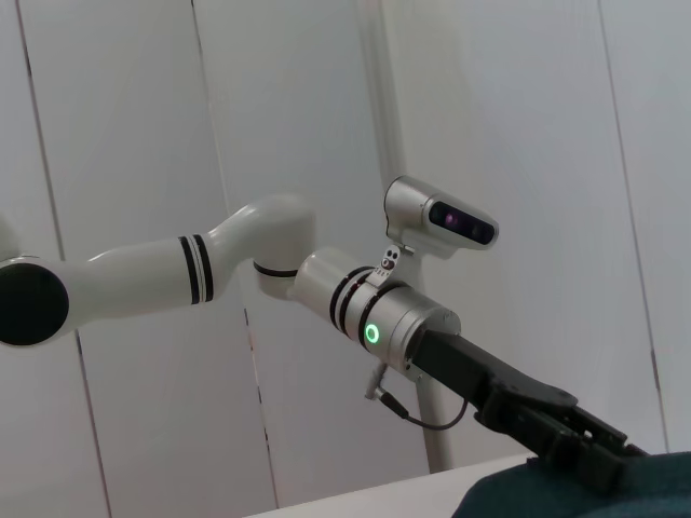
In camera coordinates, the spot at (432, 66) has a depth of 1.09 m.
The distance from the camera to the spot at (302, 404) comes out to 1.35 m.
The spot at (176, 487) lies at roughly 1.35 m from the camera.
